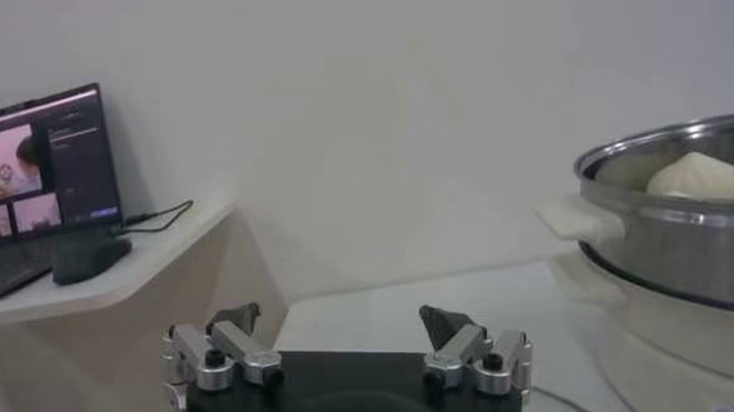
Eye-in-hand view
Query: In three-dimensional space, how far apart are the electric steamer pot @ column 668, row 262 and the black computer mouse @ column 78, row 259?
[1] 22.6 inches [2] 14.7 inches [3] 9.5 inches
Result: 1
